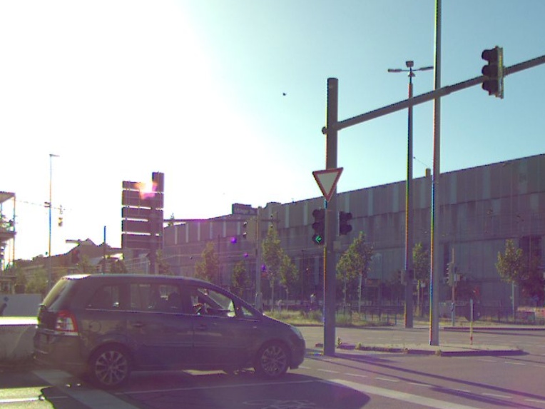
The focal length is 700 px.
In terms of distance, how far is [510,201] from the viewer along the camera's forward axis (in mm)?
78329

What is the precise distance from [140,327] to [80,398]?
172 centimetres

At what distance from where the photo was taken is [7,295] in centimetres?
953

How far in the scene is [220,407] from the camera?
8167 millimetres

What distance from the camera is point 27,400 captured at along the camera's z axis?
8.60 metres

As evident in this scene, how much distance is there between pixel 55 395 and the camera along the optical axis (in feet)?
29.3

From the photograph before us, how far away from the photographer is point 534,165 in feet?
250

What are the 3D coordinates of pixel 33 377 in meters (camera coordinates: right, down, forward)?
(-3.57, 2.47, 10.38)

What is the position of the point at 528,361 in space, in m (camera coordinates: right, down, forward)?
(5.37, 3.14, 14.30)

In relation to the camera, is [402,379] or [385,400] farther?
[402,379]

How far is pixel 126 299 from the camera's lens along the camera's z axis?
34.1ft

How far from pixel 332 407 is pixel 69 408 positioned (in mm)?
3067

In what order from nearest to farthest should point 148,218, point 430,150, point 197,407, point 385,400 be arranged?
point 197,407 < point 385,400 < point 430,150 < point 148,218

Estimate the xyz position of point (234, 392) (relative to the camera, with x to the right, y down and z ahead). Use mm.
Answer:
(-515, 2427, 9270)

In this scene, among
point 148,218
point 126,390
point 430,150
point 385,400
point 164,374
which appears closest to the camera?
point 385,400

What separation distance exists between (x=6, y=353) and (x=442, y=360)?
28.1ft

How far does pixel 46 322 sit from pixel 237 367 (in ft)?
11.6

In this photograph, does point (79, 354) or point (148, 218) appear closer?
point (79, 354)

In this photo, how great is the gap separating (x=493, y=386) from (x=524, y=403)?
155cm

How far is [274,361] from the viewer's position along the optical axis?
13.1m

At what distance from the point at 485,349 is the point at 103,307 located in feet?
35.0

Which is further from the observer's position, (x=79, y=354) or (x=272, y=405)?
(x=79, y=354)

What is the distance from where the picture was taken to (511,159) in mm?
78910
